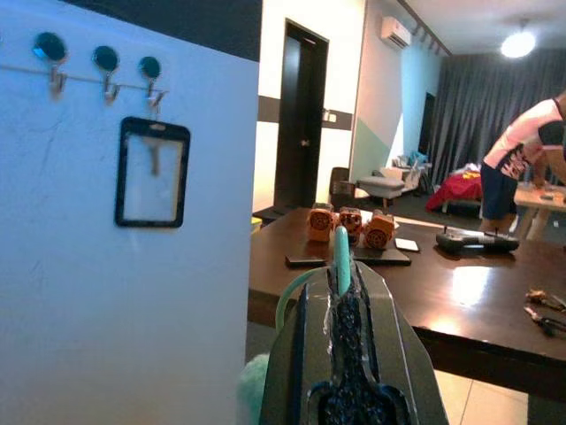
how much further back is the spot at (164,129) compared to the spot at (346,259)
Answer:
26.5 cm
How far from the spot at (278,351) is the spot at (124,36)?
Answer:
32.9 cm
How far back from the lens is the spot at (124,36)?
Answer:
31.5 cm
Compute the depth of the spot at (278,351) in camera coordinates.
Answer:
8.1 cm
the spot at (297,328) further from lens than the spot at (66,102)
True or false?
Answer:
false
